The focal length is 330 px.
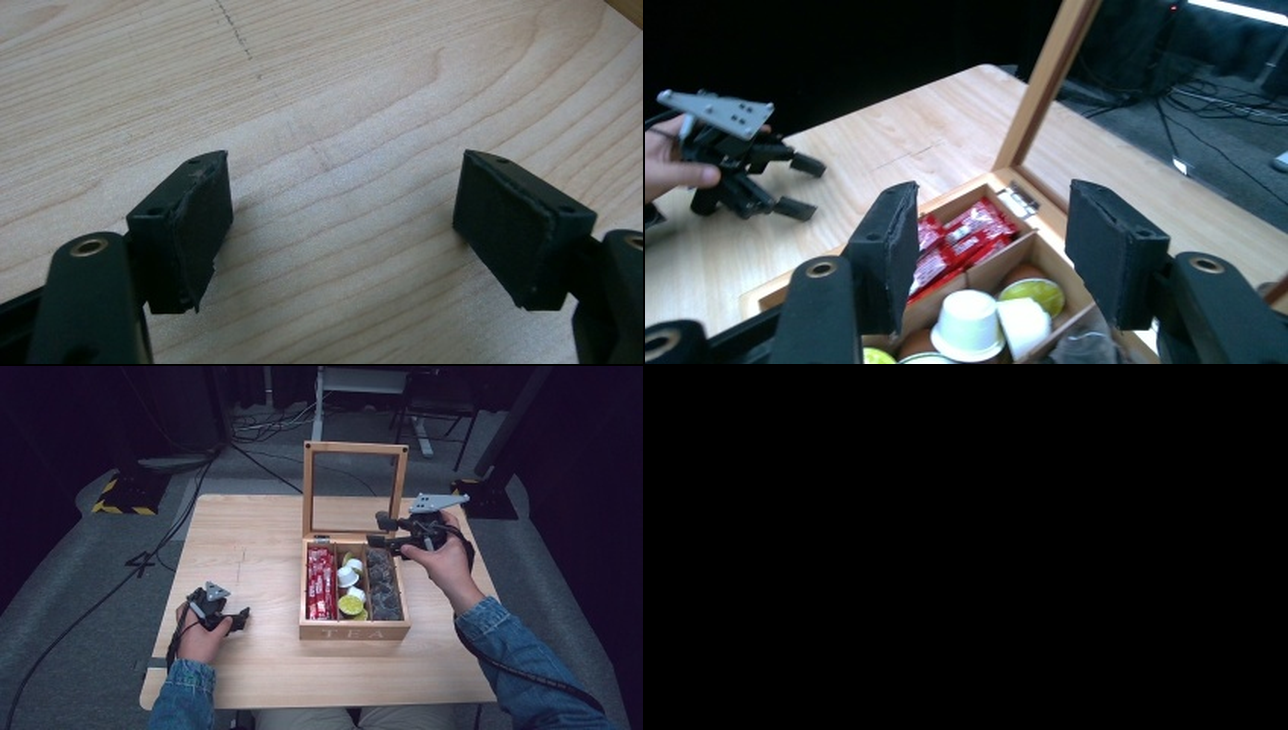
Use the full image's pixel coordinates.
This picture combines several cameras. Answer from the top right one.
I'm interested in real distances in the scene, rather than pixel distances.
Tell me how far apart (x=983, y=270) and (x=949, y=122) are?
0.301m

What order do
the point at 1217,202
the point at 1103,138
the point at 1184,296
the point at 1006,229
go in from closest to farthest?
the point at 1184,296, the point at 1006,229, the point at 1217,202, the point at 1103,138

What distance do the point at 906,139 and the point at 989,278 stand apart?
27.7 cm

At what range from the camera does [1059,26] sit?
254 mm

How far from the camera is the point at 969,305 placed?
0.750 ft

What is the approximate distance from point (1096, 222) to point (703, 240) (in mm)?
445

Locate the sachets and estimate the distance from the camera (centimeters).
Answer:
(956, 234), 29.6 centimeters

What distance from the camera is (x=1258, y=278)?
1.011 ft

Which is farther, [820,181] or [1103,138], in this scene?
[1103,138]

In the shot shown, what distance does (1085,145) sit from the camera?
17.96 inches

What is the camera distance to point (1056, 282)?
0.268 metres

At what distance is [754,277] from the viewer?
337mm

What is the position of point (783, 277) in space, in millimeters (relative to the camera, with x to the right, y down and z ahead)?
(-139, 73, 251)

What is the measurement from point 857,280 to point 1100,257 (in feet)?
0.191

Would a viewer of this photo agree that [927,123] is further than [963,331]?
Yes

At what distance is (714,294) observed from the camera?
12.82 inches

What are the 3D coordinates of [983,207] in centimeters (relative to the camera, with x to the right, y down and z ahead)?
(1.7, 2.4, 31.3)

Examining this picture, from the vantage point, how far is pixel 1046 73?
0.266 meters
